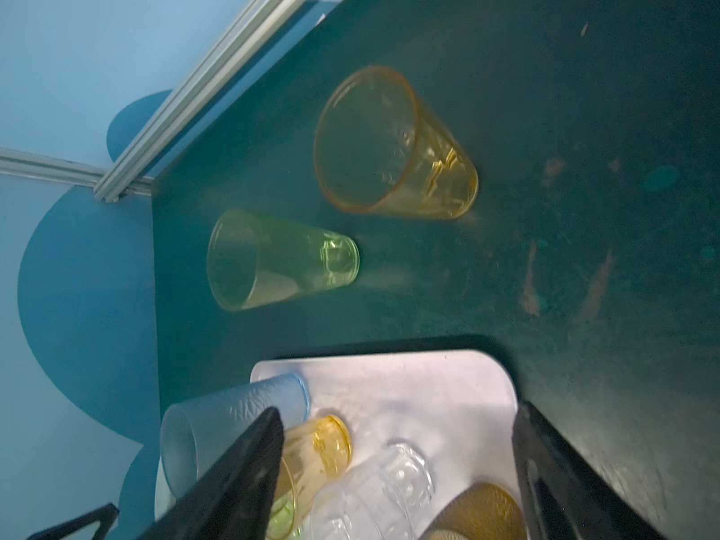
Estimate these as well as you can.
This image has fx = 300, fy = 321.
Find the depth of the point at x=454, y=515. Approximately 224 mm
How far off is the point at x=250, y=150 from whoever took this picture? Approximately 514 mm
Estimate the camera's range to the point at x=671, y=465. Approximately 192 mm
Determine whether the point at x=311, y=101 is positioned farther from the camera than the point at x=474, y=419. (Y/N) Y
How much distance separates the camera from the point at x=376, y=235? Approximately 348 mm
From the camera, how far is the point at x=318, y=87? Approximately 410 mm
